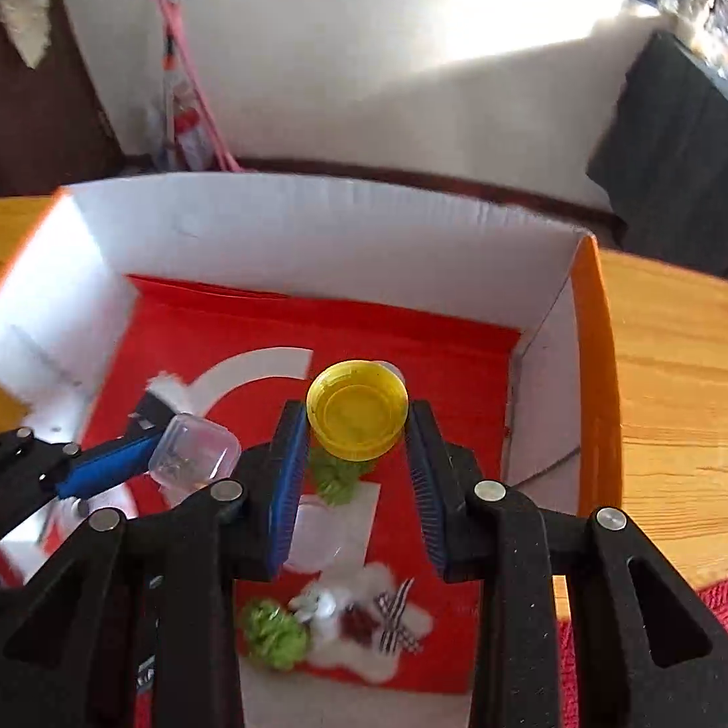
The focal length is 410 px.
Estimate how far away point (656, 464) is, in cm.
19.7
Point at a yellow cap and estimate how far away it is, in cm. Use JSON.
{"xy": [358, 419], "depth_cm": 12.2}
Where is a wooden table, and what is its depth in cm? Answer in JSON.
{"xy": [696, 389], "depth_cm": 22.1}
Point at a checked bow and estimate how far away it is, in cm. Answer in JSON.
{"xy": [395, 619], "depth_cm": 14.5}
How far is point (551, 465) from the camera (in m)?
0.152
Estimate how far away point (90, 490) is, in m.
0.125
